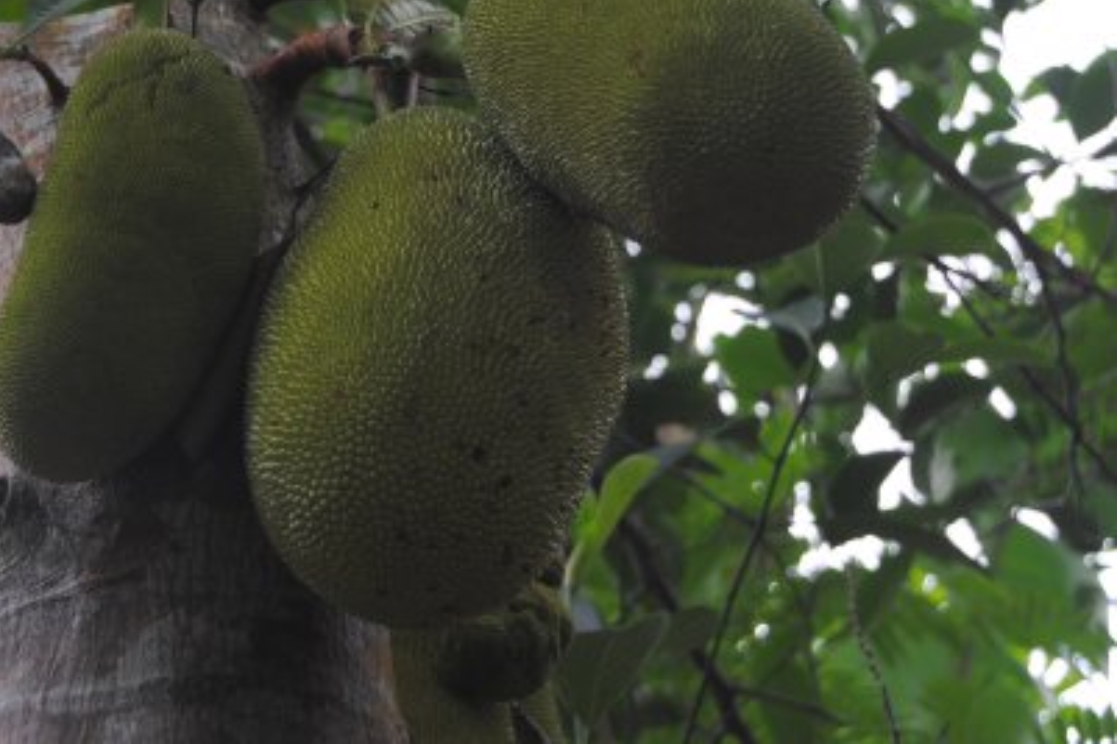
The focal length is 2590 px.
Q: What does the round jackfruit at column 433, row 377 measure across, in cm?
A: Close to 21.1 cm.
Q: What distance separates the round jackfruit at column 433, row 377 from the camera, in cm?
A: 148.5 cm.
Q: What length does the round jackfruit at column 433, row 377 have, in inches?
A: It's 11.7 in long.
